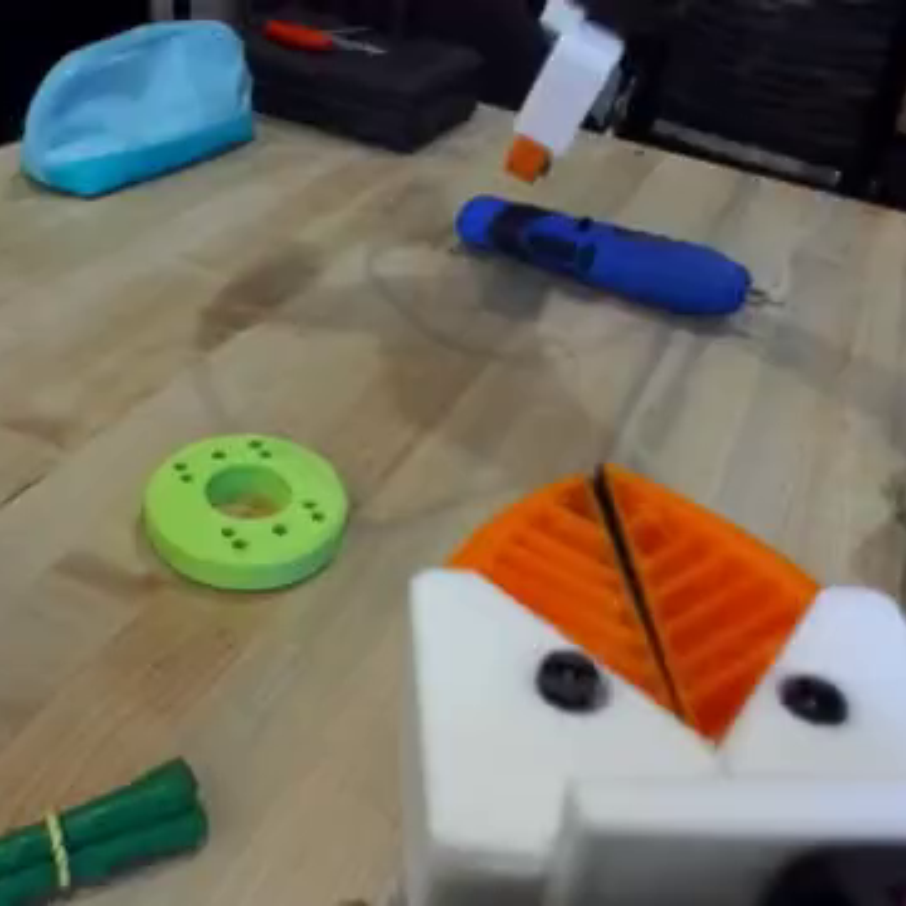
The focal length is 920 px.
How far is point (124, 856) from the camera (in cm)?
27.4
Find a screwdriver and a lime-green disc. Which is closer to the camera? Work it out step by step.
Screwdriver: at (298, 36), depth: about 82.8 cm
Lime-green disc: at (247, 504), depth: about 42.0 cm
Depths: 42.0 < 82.8
Closer to the camera: lime-green disc
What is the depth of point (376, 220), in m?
0.70
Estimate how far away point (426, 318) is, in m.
0.59
